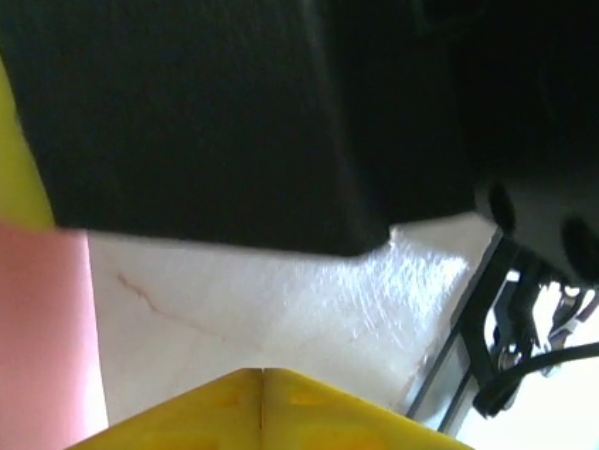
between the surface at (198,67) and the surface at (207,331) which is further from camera The surface at (207,331).
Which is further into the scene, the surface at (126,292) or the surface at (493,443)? The surface at (493,443).
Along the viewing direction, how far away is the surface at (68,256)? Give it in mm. 102 mm.
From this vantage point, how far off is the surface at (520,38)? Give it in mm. 50 mm.
